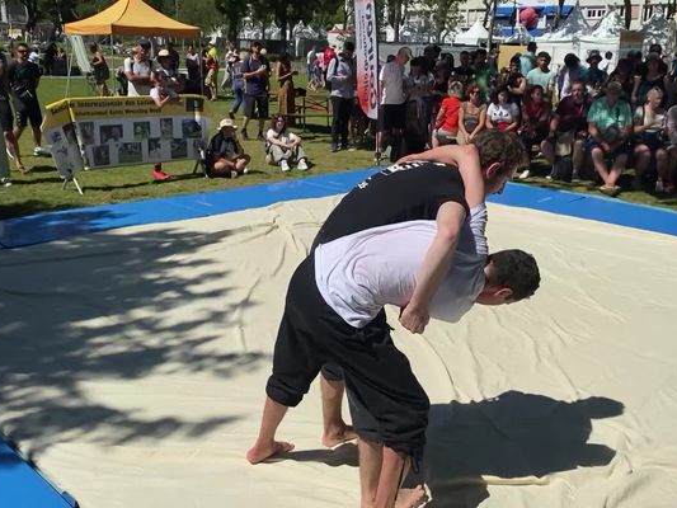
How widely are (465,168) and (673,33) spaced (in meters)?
31.6

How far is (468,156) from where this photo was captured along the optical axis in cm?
243

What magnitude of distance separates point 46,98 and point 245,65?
776 cm

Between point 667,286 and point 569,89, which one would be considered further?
point 569,89

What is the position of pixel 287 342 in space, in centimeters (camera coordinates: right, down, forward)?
(-18, 32, 259)

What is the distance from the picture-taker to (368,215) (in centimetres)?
232

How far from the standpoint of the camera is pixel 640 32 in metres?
25.9

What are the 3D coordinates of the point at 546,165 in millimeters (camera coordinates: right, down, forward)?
(2995, -1269, 10245)

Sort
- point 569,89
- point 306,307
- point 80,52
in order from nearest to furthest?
point 306,307 < point 569,89 < point 80,52

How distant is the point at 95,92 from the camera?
1939 centimetres

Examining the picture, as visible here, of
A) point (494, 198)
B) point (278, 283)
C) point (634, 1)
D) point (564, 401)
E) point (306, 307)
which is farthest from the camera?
point (634, 1)

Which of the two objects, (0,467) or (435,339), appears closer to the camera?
(0,467)

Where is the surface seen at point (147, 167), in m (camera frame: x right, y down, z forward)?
(-2.59, -1.18, 9.70)

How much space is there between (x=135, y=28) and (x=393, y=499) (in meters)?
13.2

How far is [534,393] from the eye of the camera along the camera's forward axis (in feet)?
11.9

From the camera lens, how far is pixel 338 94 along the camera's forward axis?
11.2 metres

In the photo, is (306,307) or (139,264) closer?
(306,307)

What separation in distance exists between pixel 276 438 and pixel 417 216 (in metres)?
1.38

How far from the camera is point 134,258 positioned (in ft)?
17.7

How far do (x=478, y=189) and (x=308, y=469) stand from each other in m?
1.36

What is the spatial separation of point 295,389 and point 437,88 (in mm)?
9456

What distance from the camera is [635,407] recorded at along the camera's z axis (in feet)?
11.6

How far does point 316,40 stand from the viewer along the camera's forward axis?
162ft
